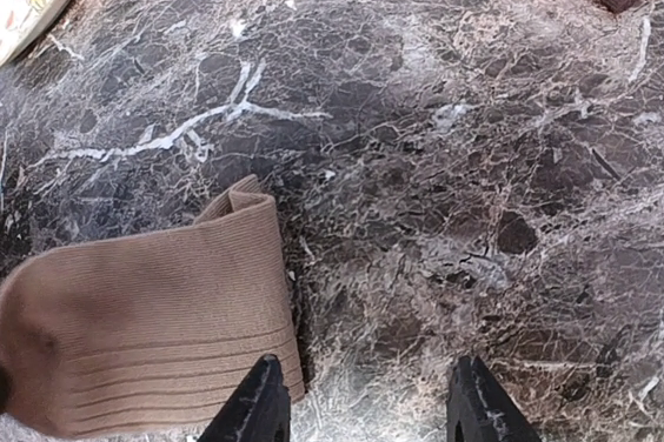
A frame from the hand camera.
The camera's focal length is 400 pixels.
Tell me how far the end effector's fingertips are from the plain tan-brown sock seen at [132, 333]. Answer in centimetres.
9.8

